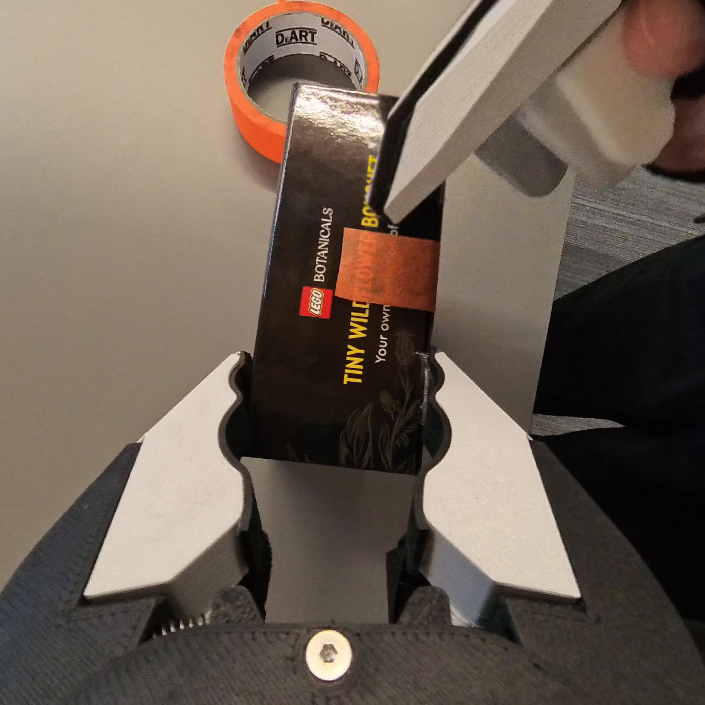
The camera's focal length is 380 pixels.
### Checking: how far is the orange tape roll near (301, 65) from my camera right now? No need to be exact. Use a full sentence.
The z-distance from the camera to the orange tape roll near (301, 65) is 11 in.

### What's the depth to pixel (298, 288)? No need to be exact. Use a full sentence.
As far as I can tell, pixel (298, 288) is 5 in from the camera.

### Estimate the camera's range to pixel (704, 266). No need to be exact. Use a full sentence.
From the viewpoint of this photo, pixel (704, 266) is 12 in away.

### The grey table near (57, 228) nearer to the lens than the long black box near (348, 228)? Reply YES or NO.
NO

